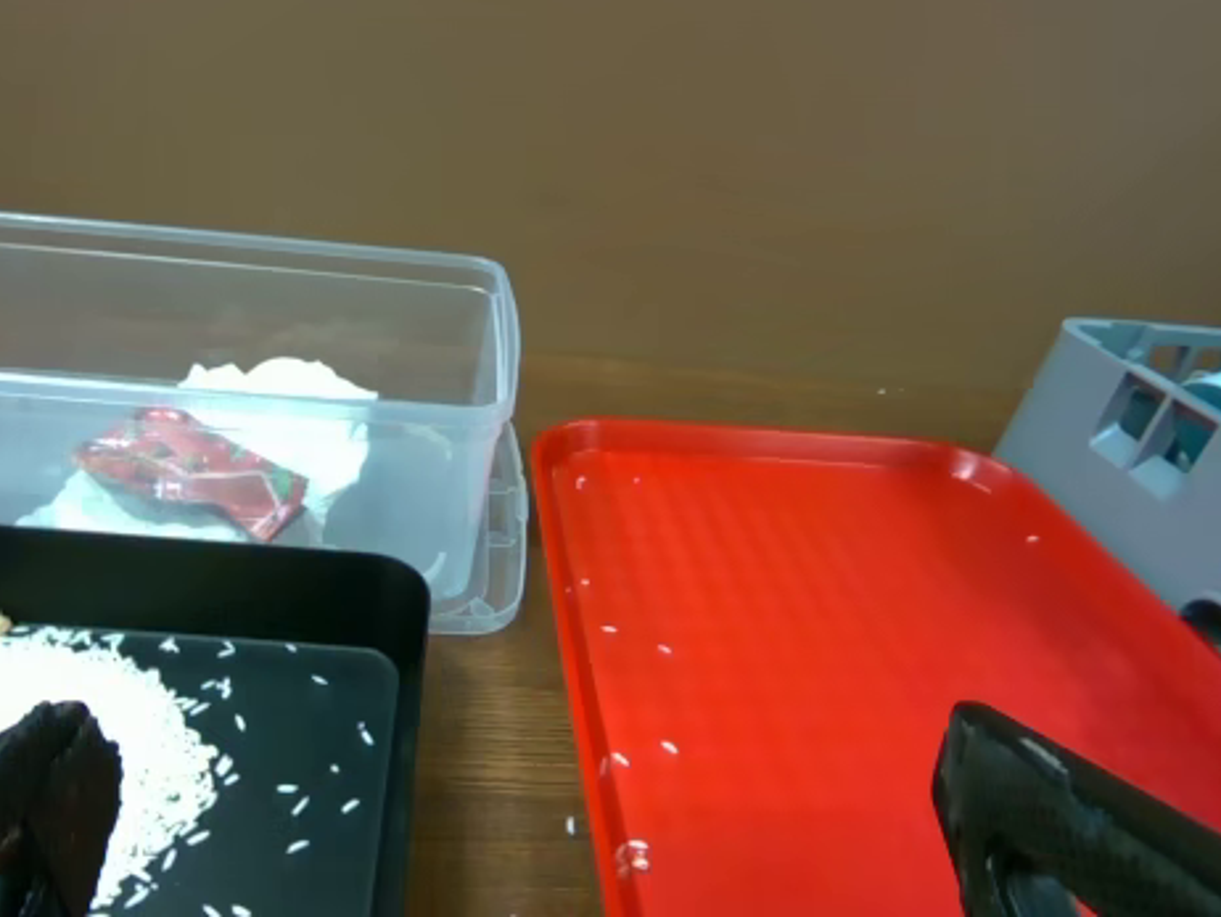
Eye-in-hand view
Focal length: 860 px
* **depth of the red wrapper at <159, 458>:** 31.9 cm
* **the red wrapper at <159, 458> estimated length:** 7.4 cm
